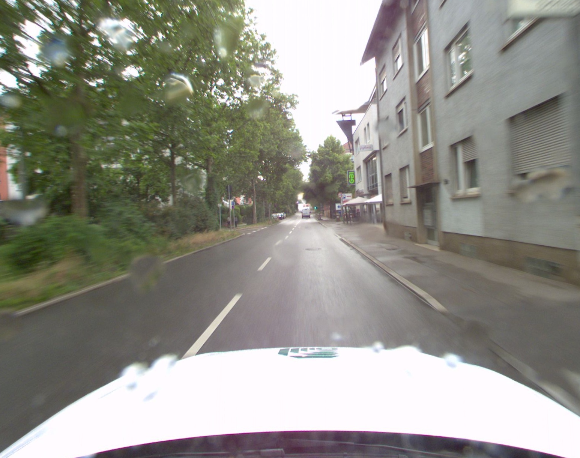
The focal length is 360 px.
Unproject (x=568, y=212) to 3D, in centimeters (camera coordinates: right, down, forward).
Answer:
(474, -27, 601)

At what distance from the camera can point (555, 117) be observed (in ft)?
20.5

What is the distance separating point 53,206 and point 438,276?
20524mm

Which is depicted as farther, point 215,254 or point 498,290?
point 215,254

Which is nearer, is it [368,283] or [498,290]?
[498,290]

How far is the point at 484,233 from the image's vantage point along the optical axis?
901 cm

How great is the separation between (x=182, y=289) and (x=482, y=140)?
7.83 m

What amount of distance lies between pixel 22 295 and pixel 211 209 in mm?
16110

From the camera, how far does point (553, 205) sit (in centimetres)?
635

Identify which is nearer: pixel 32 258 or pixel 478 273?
pixel 478 273

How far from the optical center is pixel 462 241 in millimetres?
10444

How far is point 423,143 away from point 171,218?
10775 mm

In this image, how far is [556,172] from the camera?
6.60 meters

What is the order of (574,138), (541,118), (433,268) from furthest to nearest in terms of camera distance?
(433,268) > (541,118) > (574,138)

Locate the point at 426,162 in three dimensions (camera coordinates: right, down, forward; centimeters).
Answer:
(516, -246, 1340)

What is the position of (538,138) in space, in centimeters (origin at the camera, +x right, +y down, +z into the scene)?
(478, -172, 675)

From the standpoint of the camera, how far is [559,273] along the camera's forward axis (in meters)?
6.37

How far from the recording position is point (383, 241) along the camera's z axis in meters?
16.0

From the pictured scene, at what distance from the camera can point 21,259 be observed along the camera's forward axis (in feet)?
28.3

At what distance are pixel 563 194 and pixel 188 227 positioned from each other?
1508 cm

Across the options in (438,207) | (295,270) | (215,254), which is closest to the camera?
(295,270)

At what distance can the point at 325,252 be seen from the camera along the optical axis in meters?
13.6

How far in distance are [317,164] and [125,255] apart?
53702mm
